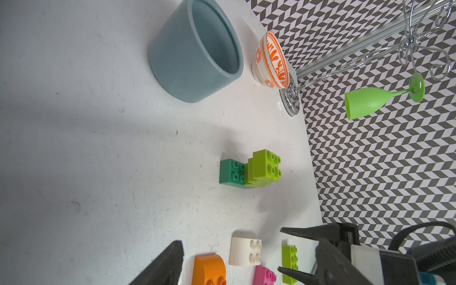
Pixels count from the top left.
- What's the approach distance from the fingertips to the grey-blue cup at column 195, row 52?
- approx. 10.1 cm
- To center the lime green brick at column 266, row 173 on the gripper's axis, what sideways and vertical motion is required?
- right by 3.0 cm, then down by 2.1 cm
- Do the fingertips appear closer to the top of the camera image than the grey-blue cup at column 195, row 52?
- no
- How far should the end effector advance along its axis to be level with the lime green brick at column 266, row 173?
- approx. 10.2 cm
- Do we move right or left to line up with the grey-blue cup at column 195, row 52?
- left
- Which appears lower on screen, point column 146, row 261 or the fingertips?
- point column 146, row 261
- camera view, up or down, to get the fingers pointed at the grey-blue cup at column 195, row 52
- up
